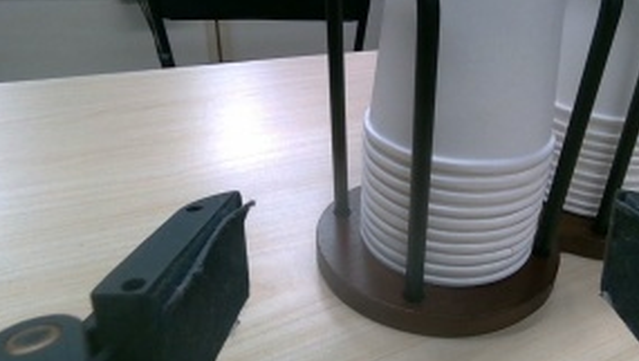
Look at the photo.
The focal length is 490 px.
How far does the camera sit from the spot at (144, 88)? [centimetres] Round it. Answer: 44
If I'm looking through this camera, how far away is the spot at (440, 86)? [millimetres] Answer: 152
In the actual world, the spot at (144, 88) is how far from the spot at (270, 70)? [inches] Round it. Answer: 5
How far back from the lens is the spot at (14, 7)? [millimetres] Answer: 1309
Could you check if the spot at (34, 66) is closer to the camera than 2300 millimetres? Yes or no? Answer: Yes.
